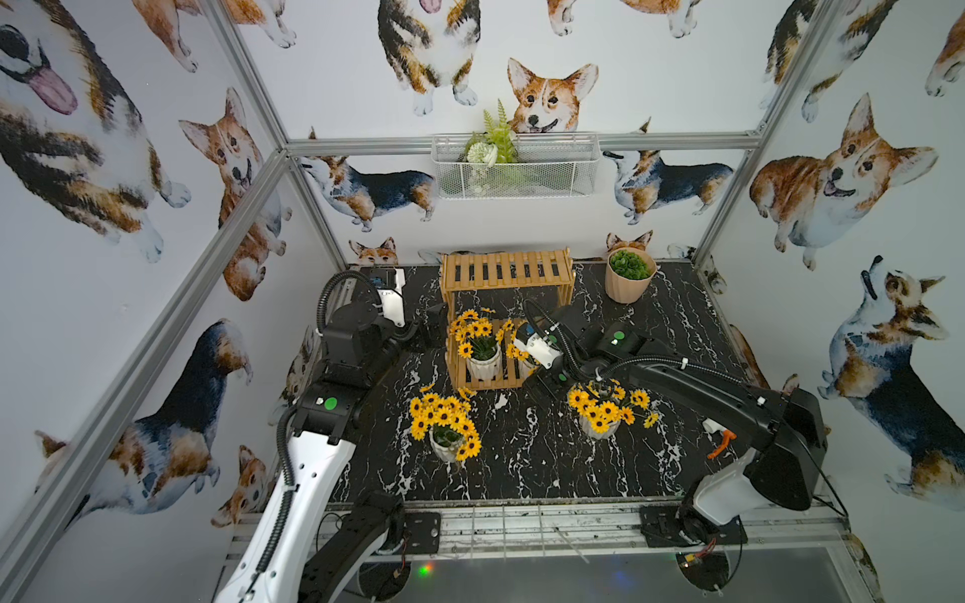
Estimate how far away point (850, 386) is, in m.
0.743
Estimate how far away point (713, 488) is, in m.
0.603
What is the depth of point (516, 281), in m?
0.824
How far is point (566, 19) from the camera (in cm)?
77.0
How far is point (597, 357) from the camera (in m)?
0.557
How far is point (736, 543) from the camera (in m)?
0.735
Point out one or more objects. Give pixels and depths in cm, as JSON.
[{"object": "aluminium cage frame", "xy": [100, 437], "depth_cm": 47.2}, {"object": "white wire mesh basket", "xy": [560, 165], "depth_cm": 86.0}, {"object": "green fern white flower", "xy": [496, 144], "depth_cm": 83.5}]
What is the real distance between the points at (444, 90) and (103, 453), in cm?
85.9
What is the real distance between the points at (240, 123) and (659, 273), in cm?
118.4
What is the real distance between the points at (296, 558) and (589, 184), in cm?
92.1
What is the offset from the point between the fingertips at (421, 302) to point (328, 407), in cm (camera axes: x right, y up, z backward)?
-6.1, -12.5, 22.8
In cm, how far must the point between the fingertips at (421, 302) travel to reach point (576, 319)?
28.3
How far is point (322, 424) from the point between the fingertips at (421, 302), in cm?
28.6
